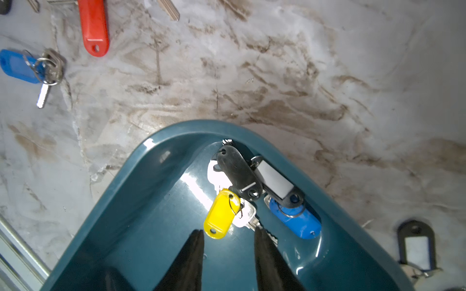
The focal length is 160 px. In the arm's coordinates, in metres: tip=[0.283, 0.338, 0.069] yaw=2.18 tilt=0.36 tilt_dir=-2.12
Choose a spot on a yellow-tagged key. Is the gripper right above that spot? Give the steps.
Yellow-tagged key: pixel (225, 206)
Spot straight below the gripper: (238, 203)
Gap right in the picture ≈ -0.010 m
Gap up in the picture ≈ -0.004 m
Picture right, in the arm's axes = (cos(yaw), sin(yaw)) = (cos(2.18), sin(2.18)) = (-0.572, 0.820)
Picture up, in the arm's axes = (-sin(yaw), cos(yaw)) = (-0.820, -0.572)
Move = gap right * picture right + gap up * picture up = -0.010 * (-0.572, 0.820) + (-0.004) * (-0.820, -0.572) = (0.009, -0.006) m
Goal = tip + move = (0.283, 0.338) + (0.009, -0.006) = (0.292, 0.332) m
Length of the move = sqrt(0.009^2 + (-0.006)^2) = 0.011 m
Lined up (within 0.02 m)? 0.011 < 0.02, so yes
